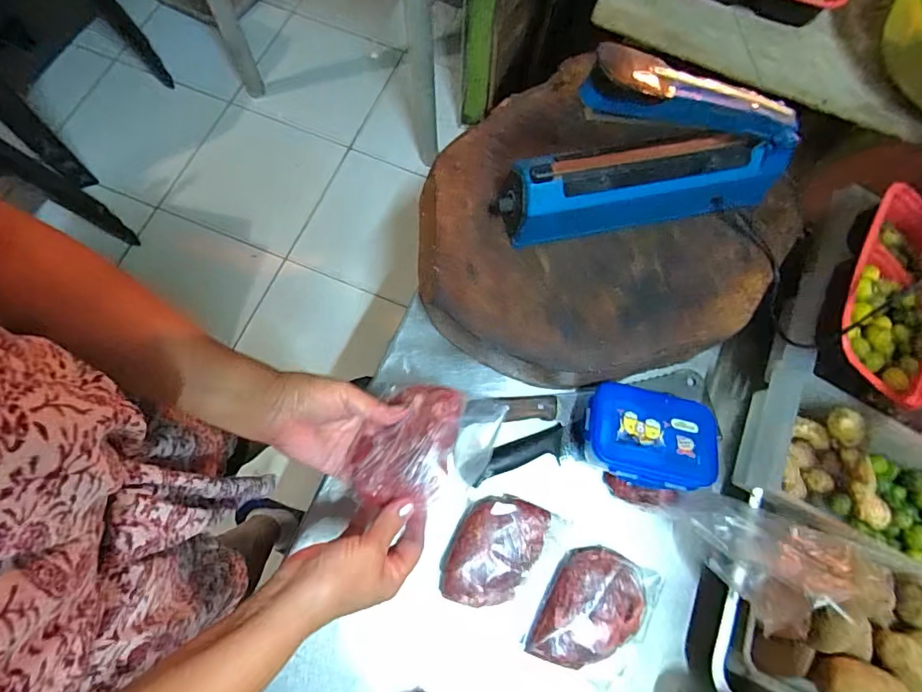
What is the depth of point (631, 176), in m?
0.456
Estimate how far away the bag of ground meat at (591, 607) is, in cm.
53.7
